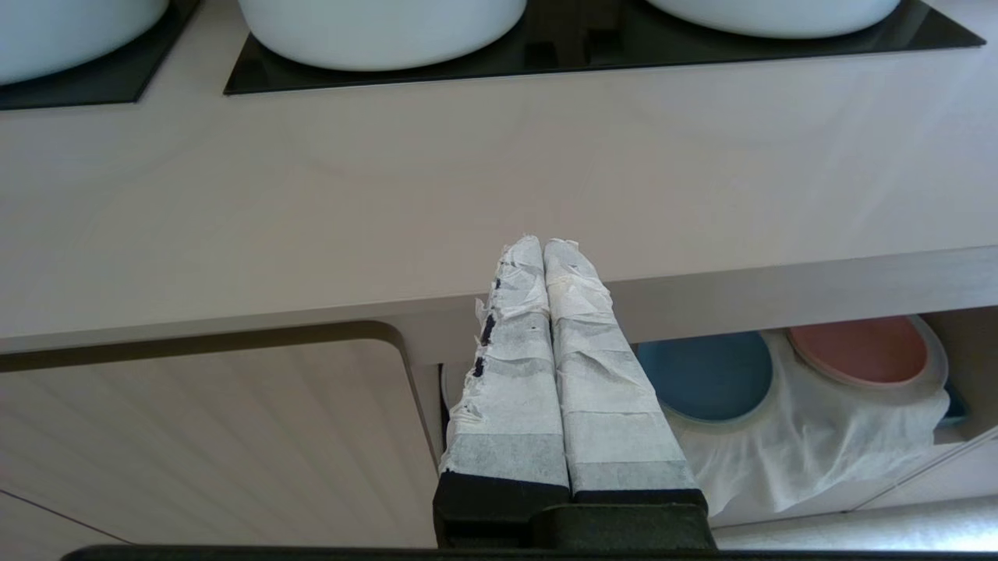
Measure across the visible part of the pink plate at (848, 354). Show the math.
Real span ≈ 19.6 cm
Endpoints: (804, 359), (927, 346)
Apparent span = √((927 - 804)² + (359 - 346)²) = 124 px
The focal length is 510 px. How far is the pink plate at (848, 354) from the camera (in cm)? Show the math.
Depth = focal length × real span / apparent span = 510 × 19.6 / 124 = 80.6 cm
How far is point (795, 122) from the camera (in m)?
0.47
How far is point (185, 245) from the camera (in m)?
0.38
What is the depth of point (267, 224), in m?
0.39
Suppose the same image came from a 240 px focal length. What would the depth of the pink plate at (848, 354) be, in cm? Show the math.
Depth = focal length × real span / apparent span = 240 × 19.6 / 124 = 37.9 cm
